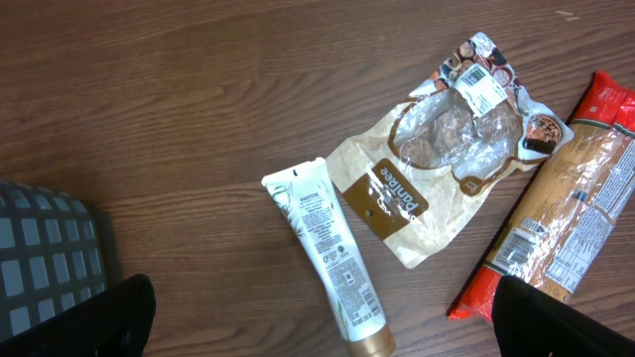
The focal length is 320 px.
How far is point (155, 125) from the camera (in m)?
0.398
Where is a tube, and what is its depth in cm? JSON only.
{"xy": [299, 186], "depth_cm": 34.6}
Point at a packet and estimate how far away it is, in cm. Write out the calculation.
Position in the image: (415, 170)
Edge pixels: (363, 220), (521, 85)
Apparent size = sqrt((521 - 363)^2 + (220 - 85)^2) = 208 px
True size ≈ 21.9 cm
Distance = focal length * true size / apparent size = 320 * 21.9 / 208 = 33.7 cm
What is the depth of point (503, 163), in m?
0.341
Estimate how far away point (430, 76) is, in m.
0.350
